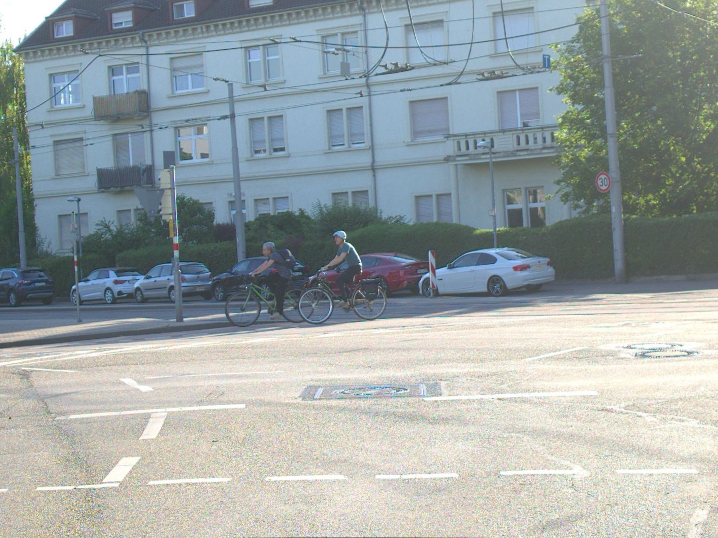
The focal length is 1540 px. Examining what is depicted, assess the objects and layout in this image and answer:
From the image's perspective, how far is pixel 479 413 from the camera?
1243 centimetres

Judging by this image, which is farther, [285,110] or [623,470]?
[285,110]

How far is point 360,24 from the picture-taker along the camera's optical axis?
7205cm

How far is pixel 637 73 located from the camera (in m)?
48.5

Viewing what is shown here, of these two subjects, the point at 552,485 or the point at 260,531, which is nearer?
the point at 260,531

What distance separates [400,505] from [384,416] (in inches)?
149

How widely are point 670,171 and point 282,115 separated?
26559mm

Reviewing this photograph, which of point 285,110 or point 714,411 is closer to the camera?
point 714,411

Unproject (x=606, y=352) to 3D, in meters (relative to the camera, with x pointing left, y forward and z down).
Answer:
(-2.80, 17.41, 0.93)

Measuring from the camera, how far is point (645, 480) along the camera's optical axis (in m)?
9.26

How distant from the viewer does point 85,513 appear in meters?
8.68

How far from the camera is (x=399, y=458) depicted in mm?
10208

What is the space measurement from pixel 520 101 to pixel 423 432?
190 ft

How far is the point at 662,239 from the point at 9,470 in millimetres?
36061

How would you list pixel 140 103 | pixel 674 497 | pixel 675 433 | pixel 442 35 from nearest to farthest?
pixel 674 497
pixel 675 433
pixel 442 35
pixel 140 103

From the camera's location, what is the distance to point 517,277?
44.4 metres

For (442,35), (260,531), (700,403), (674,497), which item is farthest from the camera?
(442,35)

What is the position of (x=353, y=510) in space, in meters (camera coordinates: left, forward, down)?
(0.03, 8.43, 1.32)

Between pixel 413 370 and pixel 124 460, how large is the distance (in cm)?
627

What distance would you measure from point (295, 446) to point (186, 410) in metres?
2.43

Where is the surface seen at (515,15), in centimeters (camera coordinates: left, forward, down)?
(-696, 6849, -1124)

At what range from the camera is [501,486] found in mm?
9096

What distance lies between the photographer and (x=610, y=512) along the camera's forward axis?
27.1ft
